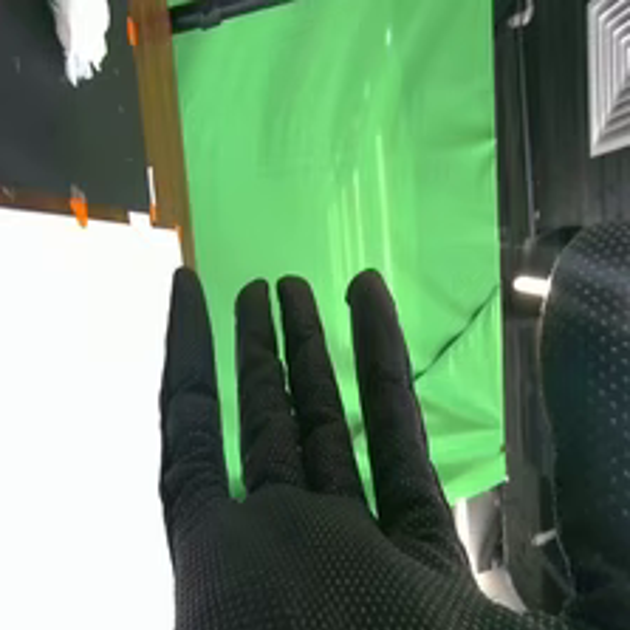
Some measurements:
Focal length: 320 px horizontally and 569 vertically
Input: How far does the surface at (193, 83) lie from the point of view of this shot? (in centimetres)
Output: 123.8
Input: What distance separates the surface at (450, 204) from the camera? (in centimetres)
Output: 129.8
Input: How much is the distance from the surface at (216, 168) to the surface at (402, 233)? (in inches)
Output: 29.9
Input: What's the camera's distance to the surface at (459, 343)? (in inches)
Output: 51.9
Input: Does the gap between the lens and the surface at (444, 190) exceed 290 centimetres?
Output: no
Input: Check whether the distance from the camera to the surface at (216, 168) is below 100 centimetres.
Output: no
